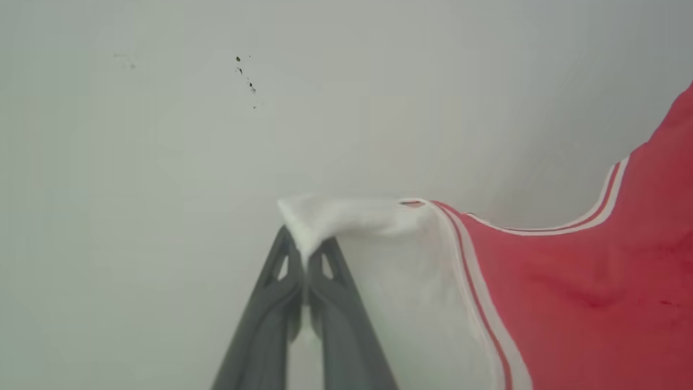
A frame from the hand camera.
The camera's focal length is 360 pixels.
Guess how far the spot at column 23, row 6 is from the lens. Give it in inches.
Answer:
11.7 inches
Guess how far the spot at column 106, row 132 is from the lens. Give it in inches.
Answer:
13.4 inches
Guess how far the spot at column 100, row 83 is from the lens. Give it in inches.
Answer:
13.0 inches
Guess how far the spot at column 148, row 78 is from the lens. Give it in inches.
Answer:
13.5 inches
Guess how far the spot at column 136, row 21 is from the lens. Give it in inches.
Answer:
12.9 inches
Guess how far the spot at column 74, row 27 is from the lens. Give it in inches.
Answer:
12.3 inches
